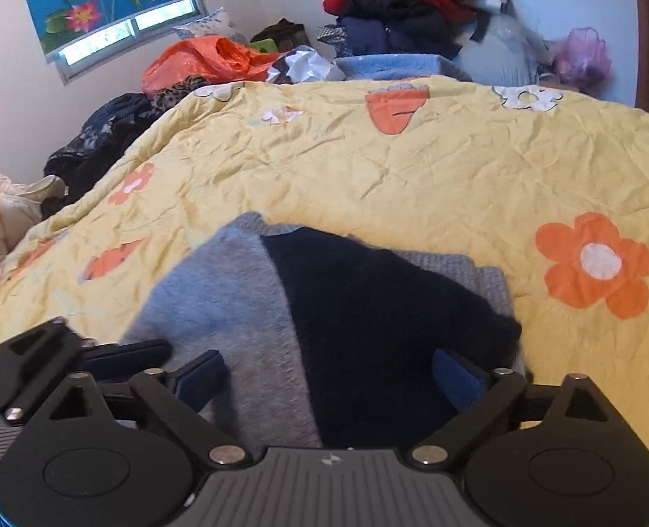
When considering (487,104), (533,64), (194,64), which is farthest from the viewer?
(533,64)

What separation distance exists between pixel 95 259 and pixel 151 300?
0.219 meters

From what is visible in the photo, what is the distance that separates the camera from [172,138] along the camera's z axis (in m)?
0.531

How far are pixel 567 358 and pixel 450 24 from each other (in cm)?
159.9

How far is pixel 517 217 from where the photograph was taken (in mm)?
222

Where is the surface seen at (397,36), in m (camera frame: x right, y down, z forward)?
(0.298, -0.949, 1.190)

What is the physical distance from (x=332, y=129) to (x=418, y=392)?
0.345m

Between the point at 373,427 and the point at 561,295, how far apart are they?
14.1 centimetres

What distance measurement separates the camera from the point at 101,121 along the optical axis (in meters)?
0.771

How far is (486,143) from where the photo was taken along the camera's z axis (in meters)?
0.301

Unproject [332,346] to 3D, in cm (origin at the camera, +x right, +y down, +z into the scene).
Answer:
(0.3, 3.4, 14.1)

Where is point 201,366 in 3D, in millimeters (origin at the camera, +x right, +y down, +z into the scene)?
(-43, 36, 111)

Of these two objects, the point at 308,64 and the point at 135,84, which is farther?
the point at 135,84

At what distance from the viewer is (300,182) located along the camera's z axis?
32.8 centimetres

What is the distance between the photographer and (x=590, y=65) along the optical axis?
107.8 centimetres

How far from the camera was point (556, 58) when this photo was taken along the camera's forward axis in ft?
3.923

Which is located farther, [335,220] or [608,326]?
[335,220]

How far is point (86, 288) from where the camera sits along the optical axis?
0.958 ft

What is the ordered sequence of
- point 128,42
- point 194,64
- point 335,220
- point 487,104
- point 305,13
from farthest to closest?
point 305,13 > point 128,42 > point 194,64 > point 487,104 > point 335,220

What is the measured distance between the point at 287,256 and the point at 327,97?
1.266 feet

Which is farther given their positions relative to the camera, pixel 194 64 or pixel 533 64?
pixel 533 64

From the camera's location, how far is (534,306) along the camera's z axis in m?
0.167

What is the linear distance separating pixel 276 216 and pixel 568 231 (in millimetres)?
235
